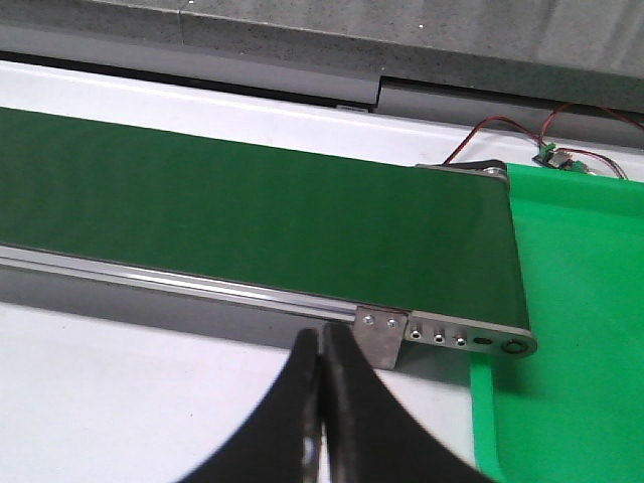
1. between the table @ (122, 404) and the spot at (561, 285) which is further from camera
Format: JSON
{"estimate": "spot at (561, 285)"}
